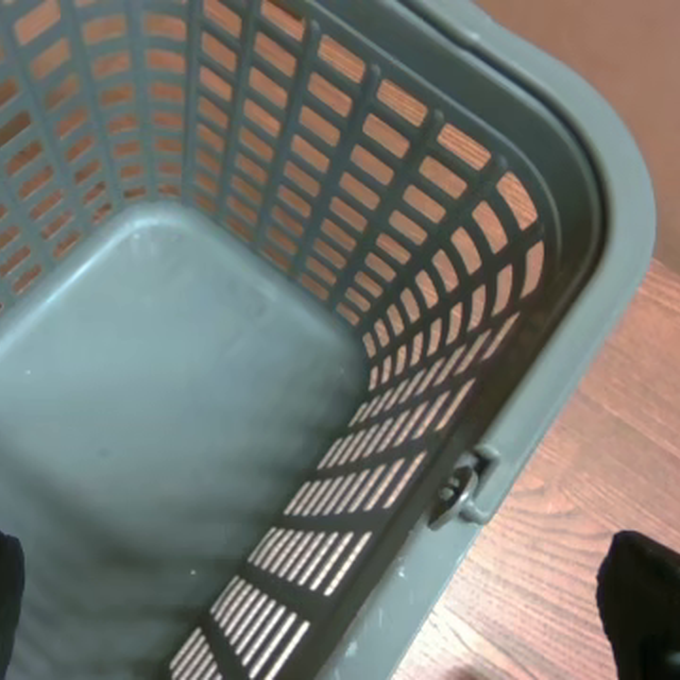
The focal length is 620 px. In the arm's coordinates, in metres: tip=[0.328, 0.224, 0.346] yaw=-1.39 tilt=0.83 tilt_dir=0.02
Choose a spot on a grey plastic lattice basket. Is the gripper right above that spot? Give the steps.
Grey plastic lattice basket: pixel (170, 267)
Where the gripper would land: (212, 568)
Error right in the picture ≈ -0.044 m
Error up in the picture ≈ 0.216 m
Picture right, in the arm's axes = (cos(yaw), sin(yaw)) = (cos(-1.39), sin(-1.39)) = (0.180, -0.984)
Picture up, in the arm's axes = (-sin(yaw), cos(yaw)) = (0.984, 0.180)
Move = error right * picture right + error up * picture up = -0.044 * (0.180, -0.984) + 0.216 * (0.984, 0.180) = (0.205, 0.082) m
Goal = tip + move = (0.328, 0.224) + (0.205, 0.082) = (0.533, 0.306) m
Length of the move = sqrt(0.205^2 + 0.082^2) = 0.221 m
Lined up (within 0.02 m)? 0.221 >= 0.02, so no
